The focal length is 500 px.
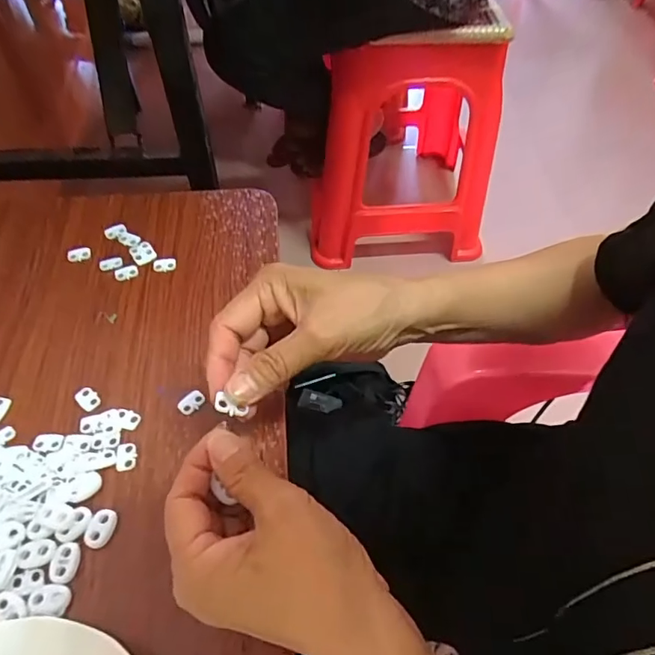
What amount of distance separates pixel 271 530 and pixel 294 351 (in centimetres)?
9.2

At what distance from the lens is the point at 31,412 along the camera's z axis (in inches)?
14.06

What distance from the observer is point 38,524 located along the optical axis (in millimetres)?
304

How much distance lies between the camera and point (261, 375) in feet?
0.891

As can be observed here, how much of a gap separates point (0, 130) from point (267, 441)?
1341 mm

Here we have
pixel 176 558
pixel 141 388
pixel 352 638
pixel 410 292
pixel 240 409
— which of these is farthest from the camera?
pixel 141 388

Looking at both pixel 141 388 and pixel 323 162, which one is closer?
pixel 141 388

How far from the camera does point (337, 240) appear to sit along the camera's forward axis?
1.097 meters

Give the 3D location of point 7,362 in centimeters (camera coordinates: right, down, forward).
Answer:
(-24.8, 2.7, 38.8)

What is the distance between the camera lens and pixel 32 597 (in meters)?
0.286

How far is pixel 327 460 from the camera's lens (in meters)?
0.452

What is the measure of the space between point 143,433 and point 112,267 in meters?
0.161

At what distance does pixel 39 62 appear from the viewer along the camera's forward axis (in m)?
1.484

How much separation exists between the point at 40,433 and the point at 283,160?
3.241 ft

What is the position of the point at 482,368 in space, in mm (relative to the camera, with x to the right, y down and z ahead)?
(130, 35, 417)

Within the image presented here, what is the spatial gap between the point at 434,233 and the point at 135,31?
779mm

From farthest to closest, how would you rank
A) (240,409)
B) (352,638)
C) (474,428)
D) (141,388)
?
(474,428)
(141,388)
(240,409)
(352,638)

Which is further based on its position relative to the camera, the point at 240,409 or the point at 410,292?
the point at 410,292

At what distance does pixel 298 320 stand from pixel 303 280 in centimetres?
2.4

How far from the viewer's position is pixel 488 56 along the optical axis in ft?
2.824

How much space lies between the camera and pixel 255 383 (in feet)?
0.889

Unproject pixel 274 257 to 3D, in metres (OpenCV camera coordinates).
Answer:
(-0.049, -0.064, 0.460)

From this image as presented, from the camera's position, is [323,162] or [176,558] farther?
[323,162]
